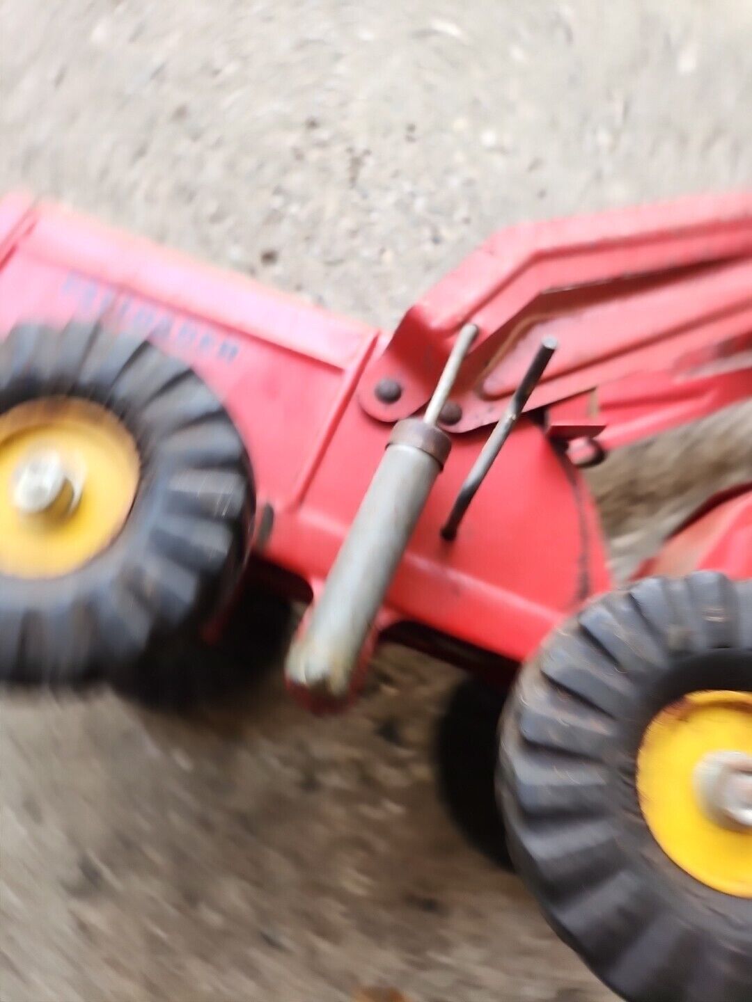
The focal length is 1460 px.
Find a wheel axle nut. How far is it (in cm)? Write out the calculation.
Location: (43, 485)
Edge pixels: (21, 463), (71, 510)
Span in the image = √((71 − 21)² + (510 − 463)²) = 69 px
Real span ≈ 1.7 cm
Depth = focal length × real span ÷ span in the image = 1460 × 1.7 ÷ 69 = 36.0 cm
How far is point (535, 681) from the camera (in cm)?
36.4
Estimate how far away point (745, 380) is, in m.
0.470
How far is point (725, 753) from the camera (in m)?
0.360
